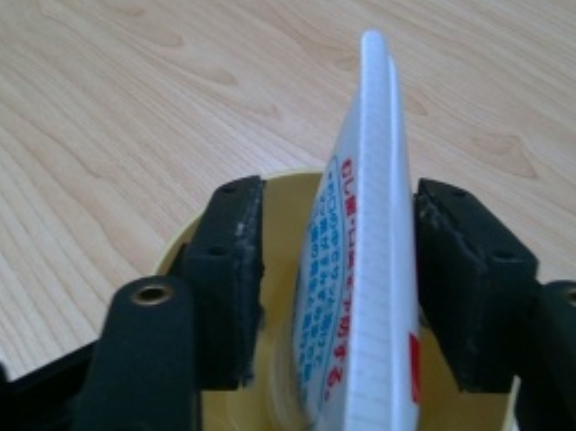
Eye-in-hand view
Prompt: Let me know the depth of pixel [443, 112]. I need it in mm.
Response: About 269 millimeters.

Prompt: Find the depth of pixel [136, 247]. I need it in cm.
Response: About 23.2 centimeters.

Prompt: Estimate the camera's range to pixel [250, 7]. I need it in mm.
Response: About 317 millimeters.

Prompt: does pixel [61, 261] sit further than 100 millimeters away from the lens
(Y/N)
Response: Y.

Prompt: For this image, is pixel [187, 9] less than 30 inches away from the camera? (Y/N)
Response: Y.

